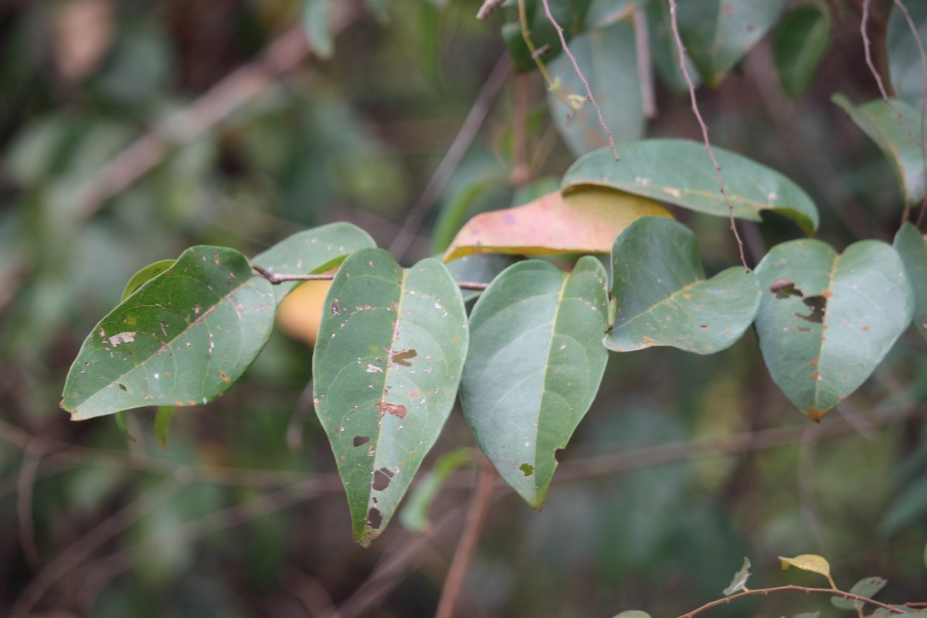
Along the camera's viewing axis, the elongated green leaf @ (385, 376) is 0.310 m out.
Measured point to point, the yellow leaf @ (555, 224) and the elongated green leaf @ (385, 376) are 0.090 m apart.
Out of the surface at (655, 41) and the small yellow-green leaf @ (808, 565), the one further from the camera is the surface at (655, 41).
